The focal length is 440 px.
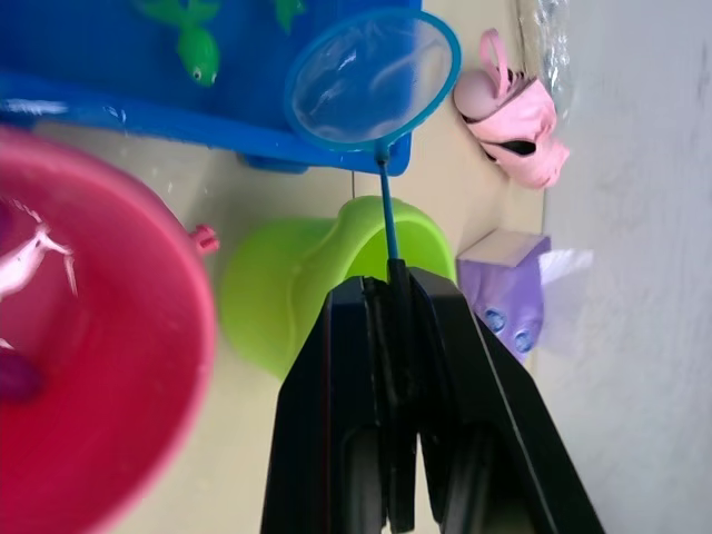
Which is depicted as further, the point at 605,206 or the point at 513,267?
the point at 605,206

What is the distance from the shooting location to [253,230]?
0.239 meters

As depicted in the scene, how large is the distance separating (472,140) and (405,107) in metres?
0.264

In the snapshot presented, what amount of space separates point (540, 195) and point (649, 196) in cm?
20.8

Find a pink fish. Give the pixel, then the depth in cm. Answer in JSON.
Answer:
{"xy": [33, 250], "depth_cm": 16.2}

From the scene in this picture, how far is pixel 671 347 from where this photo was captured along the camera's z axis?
0.650m

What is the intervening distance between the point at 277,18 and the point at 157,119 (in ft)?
0.420

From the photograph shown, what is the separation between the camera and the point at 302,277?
0.622 ft

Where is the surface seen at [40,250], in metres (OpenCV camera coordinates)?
(-0.120, -0.005, 0.164)

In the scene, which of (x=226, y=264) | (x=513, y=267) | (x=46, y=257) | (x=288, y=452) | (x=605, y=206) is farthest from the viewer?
(x=605, y=206)

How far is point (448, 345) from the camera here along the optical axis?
63mm

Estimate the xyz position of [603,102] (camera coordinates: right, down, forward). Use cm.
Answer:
(33.8, -21.9, 58.6)

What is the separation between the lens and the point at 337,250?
0.598 ft

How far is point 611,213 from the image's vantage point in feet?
1.969

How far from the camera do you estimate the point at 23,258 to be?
16.0 cm

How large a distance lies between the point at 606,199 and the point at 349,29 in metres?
0.540

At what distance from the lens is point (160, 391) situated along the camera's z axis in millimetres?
149

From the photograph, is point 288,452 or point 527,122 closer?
point 288,452
